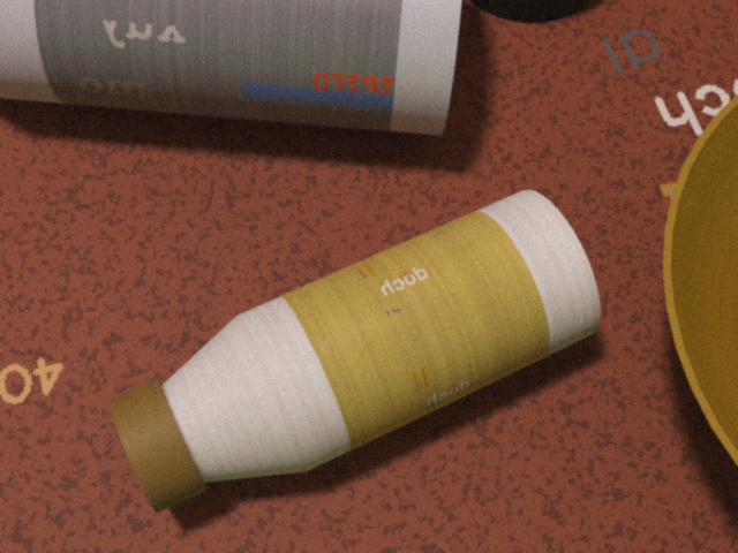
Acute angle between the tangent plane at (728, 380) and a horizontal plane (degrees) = 48
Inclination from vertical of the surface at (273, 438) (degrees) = 40
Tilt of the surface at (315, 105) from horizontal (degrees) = 89
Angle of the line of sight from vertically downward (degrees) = 23
